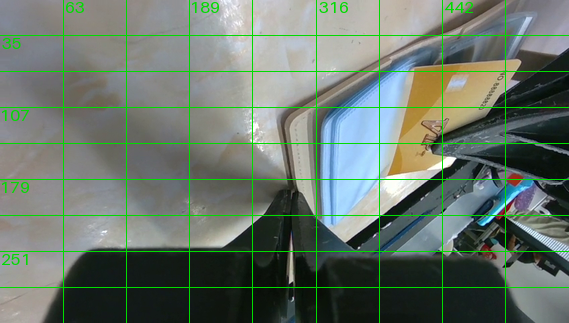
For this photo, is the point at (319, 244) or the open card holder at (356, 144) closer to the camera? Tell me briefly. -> The point at (319, 244), by the look of it.
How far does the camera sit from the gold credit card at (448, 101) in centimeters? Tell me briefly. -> Somewhere near 15.0 cm.
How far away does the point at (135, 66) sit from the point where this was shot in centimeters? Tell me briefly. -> Looks like 7.1 cm.
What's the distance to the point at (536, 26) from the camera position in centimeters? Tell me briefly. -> 21.3 cm.
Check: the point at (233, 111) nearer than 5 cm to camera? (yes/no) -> No.
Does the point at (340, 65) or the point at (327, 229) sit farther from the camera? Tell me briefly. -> Probably the point at (340, 65).
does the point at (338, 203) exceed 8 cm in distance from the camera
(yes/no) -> Yes.
